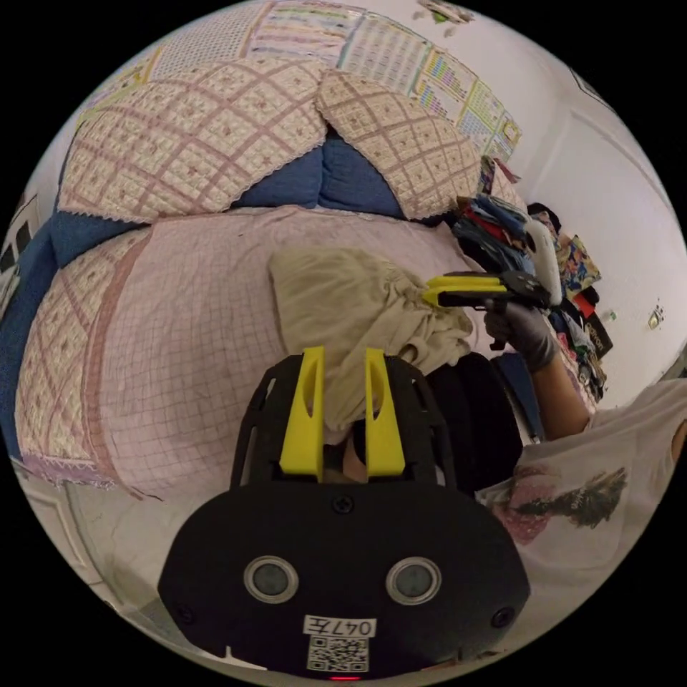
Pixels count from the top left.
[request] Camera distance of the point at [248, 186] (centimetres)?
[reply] 59.2
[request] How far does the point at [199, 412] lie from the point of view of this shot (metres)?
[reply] 0.294
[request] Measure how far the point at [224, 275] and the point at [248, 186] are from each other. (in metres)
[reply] 0.489
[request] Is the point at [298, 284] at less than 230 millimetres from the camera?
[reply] Nope.
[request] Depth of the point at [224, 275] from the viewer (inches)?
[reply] 17.7
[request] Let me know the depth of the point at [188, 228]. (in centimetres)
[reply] 52.0
